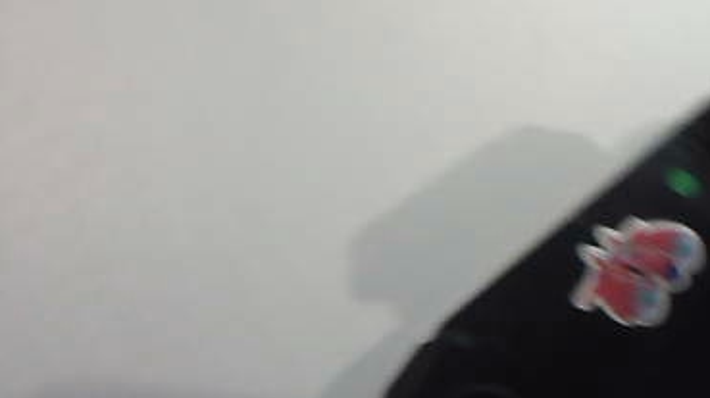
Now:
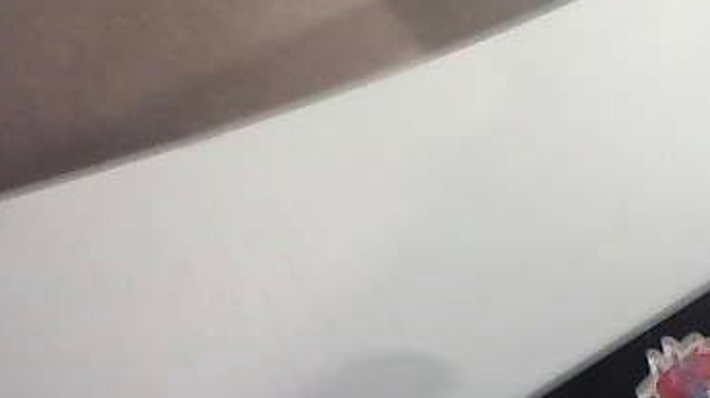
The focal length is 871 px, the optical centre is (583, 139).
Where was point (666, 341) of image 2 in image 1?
[600, 232]
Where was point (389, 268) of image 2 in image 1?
[231, 147]
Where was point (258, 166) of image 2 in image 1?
[19, 8]
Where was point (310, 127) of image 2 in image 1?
out of view
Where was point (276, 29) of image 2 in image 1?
out of view
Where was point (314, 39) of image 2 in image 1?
out of view
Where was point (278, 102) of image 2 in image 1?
out of view
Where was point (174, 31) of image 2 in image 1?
out of view
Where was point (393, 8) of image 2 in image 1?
out of view
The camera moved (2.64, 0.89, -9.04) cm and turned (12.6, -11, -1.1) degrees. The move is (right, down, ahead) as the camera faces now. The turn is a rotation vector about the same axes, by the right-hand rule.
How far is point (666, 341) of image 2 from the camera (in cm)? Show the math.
Same point in image 1: (600, 232)
Lens distortion: small
Without the rotation = (600, 232) rotated by (-12.6, 11, 1.1) degrees = (772, 441)
Shift in x = 772 − 666 = 106 px
Pixels from centre = 772 − 583 = 189 px
Depth = (focal length × move right − pixels from centre × move ahead) / shift = (871 × 2.64 − 189 × (-9.04)) / 106 = (2299.44 − (-1708.56)) / 106 = 4008 / 106 = 37.8 cm
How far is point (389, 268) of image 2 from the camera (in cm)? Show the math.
Same point in image 1: (231, 147)
Lens distortion: small
Without the rotation = (231, 147) rotated by (-12.6, 11, 1.1) degrees = (406, 332)
Shift in y = 332 − 268 = 64 px
Pixels from centre = 332 − 139 = 193 px
Depth = (focal length × move down − pixels from centre × move ahead) / shift = (871 × 0.89 − 193 × (-9.04)) / 64 = (775.19 − (-1744.72)) / 64 = 2519.91 / 64 = 39.4 cm
